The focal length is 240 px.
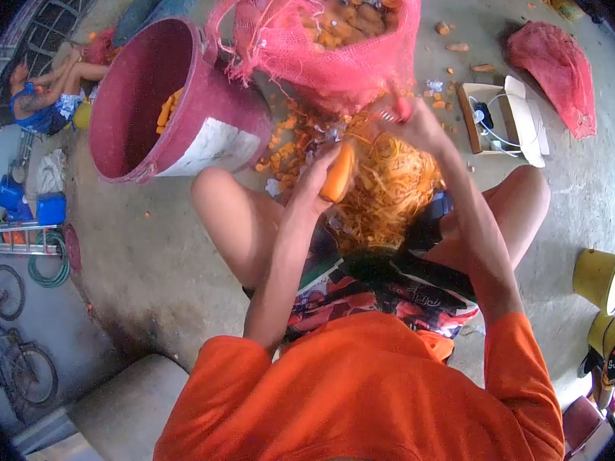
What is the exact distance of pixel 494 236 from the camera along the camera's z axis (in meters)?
0.276

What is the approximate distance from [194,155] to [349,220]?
518 mm

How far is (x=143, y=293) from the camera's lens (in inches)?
44.02

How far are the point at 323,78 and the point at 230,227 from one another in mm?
341

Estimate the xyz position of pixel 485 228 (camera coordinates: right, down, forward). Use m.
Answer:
(0.269, -0.003, 0.285)

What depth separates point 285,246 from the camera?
390 millimetres

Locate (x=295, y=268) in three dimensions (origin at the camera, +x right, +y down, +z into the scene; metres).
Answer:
(-0.020, 0.063, 0.397)

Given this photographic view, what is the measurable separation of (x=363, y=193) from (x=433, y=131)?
37.8 cm

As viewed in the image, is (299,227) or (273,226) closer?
(299,227)

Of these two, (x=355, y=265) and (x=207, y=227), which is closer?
(x=207, y=227)

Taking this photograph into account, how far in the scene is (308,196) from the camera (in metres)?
0.395

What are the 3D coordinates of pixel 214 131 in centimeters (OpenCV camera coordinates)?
(-22.3, -23.6, 50.1)

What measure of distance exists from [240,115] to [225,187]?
0.270 metres

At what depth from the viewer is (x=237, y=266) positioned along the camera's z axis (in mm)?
435

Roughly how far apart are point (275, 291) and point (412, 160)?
0.542 metres

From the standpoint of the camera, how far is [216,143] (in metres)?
0.550

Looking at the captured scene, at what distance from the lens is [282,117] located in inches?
31.90

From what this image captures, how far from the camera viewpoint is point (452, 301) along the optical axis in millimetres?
363

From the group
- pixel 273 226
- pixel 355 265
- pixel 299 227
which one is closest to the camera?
pixel 299 227

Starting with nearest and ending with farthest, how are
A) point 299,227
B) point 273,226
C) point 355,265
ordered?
point 299,227, point 273,226, point 355,265

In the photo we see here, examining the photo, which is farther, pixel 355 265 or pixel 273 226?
pixel 355 265

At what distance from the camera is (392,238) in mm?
758

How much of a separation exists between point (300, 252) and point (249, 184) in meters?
0.552
